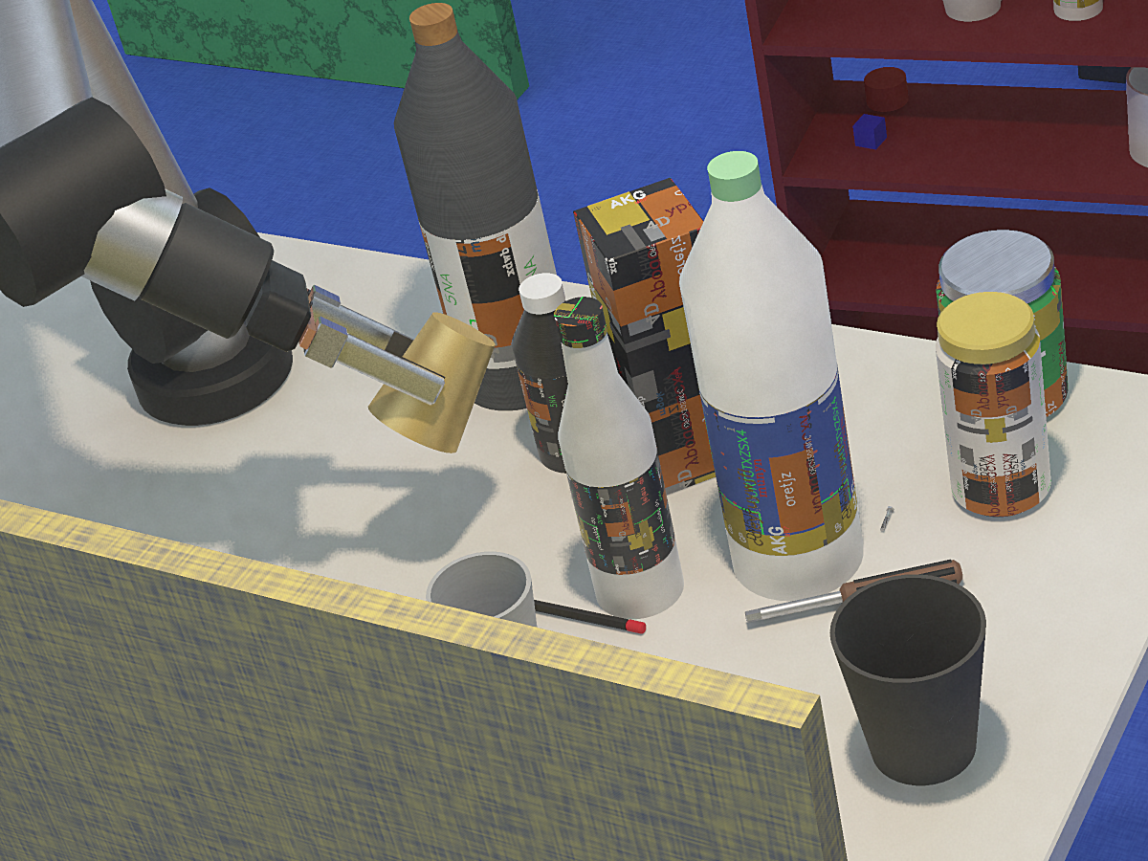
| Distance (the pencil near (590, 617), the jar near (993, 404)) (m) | 0.30 |
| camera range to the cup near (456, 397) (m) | 1.59 |
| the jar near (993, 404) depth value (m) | 1.55 |
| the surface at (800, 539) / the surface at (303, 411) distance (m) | 0.47 |
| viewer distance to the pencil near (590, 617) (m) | 1.60 |
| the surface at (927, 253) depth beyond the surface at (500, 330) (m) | 1.21 |
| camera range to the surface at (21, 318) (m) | 2.02 |
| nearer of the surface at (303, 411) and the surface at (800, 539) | surface at (800, 539) |
